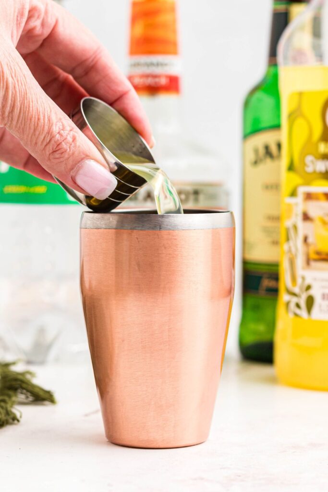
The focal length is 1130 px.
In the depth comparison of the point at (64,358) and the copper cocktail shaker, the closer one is the copper cocktail shaker.
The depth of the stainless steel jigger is 60.0 centimetres.
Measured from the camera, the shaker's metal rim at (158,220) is 53.5 centimetres away.
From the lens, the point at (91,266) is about 55.5 centimetres away.
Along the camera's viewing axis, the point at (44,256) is 85.8 centimetres out.
